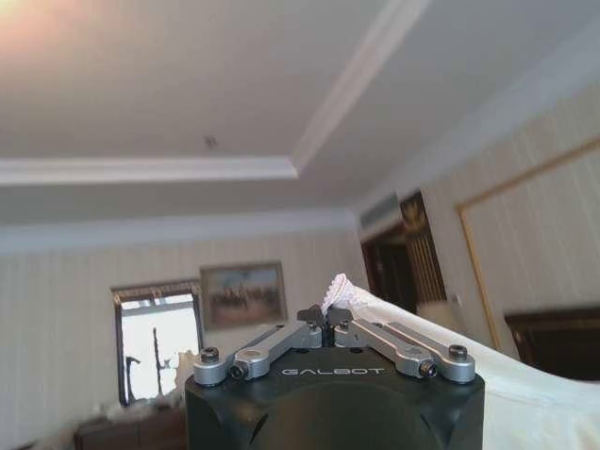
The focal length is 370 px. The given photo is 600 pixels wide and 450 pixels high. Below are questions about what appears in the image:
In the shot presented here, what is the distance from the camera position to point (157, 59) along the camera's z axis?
5.616 ft

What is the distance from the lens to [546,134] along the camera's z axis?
6.844 feet

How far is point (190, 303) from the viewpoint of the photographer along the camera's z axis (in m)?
3.364

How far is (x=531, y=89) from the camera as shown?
214.2cm

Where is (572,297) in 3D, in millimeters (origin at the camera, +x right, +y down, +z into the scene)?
(1480, 396, 1990)

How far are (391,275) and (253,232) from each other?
4.992 feet

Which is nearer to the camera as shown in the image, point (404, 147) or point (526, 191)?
point (526, 191)

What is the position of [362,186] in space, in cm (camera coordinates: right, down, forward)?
(60.0, -36.7, 355.7)

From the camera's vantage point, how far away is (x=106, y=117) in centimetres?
205.9

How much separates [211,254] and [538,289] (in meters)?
2.675

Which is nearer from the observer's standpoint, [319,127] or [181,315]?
[319,127]

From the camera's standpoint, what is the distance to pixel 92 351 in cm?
304.3

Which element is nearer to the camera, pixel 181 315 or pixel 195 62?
pixel 195 62

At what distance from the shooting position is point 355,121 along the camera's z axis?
2.342 meters

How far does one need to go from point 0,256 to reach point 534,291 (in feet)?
12.976

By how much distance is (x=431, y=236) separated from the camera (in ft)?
9.936

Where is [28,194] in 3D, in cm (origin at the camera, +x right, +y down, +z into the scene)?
(-185.2, -20.6, 252.8)

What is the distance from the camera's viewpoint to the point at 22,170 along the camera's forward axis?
91.98 inches

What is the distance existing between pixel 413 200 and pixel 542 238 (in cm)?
117.0

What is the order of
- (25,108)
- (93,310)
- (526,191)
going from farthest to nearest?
1. (93,310)
2. (526,191)
3. (25,108)

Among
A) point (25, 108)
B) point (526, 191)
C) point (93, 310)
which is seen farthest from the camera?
point (93, 310)

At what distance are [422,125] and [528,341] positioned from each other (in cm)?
152.1

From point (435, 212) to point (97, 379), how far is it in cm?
305.5
